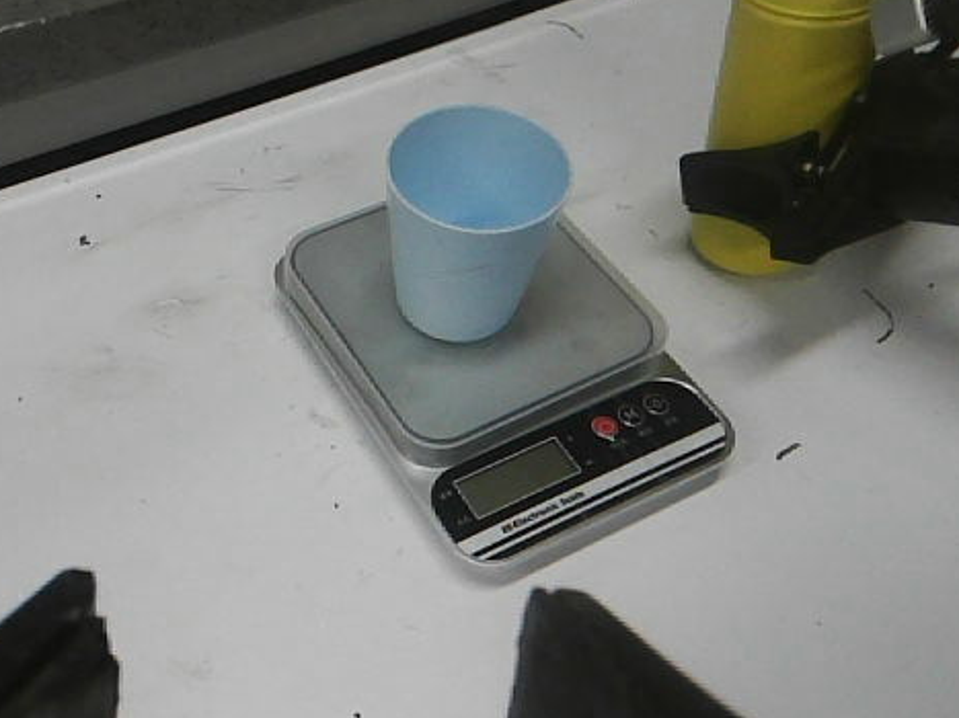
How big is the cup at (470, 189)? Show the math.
Physical size ≈ 10.0 cm
Opposite edges: (415, 327), (503, 108)
Apparent size = √((503 - 415)² + (327 - 108)²) = 236 px
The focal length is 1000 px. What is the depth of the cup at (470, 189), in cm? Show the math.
Depth = focal length × physical size / apparent size = 1000 × 10.0 / 236 = 42.4 cm
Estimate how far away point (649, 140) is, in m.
0.606
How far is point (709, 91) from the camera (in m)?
0.634
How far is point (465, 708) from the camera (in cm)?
39.9
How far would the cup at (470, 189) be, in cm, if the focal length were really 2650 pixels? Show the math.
Depth = focal length × physical size / apparent size = 2650 × 10.0 / 236 = 112.3 cm
